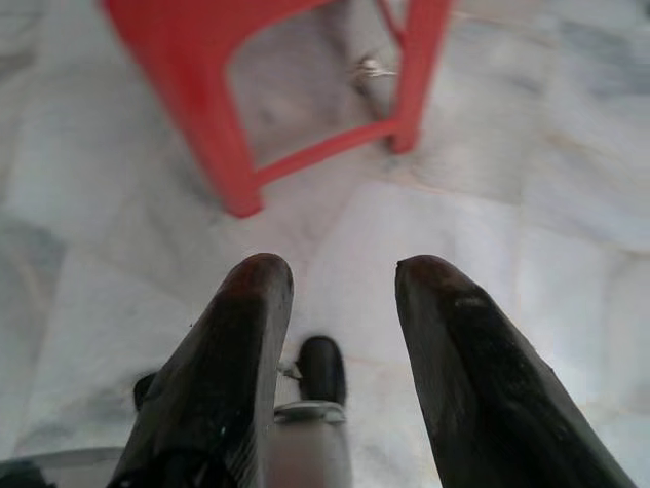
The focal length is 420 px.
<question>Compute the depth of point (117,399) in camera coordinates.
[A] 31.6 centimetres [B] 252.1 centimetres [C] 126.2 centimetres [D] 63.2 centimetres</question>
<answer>[D]</answer>
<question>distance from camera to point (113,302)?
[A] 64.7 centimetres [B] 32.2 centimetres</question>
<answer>[A]</answer>
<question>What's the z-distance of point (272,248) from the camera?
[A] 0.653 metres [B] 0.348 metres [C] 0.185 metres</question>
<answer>[A]</answer>
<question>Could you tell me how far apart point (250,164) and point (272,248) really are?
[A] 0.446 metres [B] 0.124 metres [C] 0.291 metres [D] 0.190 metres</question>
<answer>[D]</answer>
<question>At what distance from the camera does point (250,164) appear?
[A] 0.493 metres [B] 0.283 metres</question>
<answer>[A]</answer>
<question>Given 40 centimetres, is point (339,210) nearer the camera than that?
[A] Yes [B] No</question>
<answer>[B]</answer>
